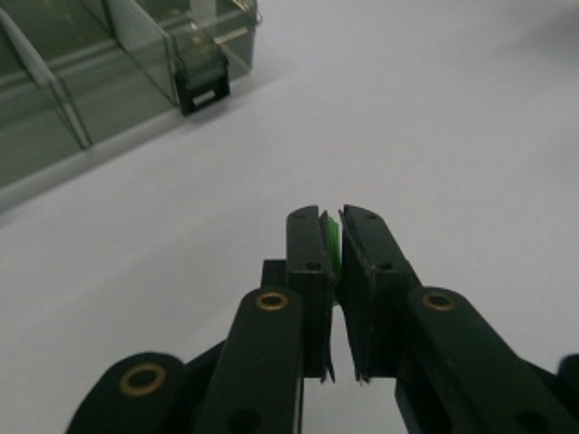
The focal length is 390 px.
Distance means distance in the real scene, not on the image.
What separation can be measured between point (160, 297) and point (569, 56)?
309 mm

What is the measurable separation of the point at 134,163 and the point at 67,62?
0.076 metres

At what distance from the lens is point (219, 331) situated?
14.9 cm

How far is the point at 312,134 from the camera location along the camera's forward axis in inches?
8.05

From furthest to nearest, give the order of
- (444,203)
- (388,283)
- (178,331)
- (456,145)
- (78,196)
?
(456,145), (444,203), (78,196), (178,331), (388,283)

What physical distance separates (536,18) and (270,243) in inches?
10.94

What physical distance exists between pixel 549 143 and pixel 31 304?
269 millimetres

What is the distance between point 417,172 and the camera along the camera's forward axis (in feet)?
0.661

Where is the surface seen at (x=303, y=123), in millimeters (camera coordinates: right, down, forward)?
(7, -49, 207)

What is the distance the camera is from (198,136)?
0.635ft

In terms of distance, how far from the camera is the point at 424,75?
241 millimetres

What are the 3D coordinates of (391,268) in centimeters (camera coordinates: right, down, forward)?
(2.0, 1.0, 7.7)

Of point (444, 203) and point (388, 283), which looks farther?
point (444, 203)

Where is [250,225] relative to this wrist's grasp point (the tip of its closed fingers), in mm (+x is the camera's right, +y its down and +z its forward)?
(-27, -4, 60)

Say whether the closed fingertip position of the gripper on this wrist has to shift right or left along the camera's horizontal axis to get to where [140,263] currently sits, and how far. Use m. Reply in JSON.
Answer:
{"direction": "left", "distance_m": 0.070}

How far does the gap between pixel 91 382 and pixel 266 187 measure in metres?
0.104

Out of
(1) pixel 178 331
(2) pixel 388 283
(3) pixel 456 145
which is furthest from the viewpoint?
(3) pixel 456 145

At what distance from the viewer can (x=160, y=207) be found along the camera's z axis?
172 mm

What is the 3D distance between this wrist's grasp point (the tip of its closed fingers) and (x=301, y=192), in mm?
75

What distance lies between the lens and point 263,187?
7.24 inches

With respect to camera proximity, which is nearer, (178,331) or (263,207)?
(178,331)

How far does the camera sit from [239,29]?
0.187 meters

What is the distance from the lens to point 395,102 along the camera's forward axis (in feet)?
0.740

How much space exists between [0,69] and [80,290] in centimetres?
12.3

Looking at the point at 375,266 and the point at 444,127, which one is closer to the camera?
the point at 375,266

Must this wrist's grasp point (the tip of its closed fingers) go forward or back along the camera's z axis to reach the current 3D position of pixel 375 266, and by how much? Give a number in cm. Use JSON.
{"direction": "back", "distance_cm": 3.6}

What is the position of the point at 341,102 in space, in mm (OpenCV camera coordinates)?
(29, -64, 220)
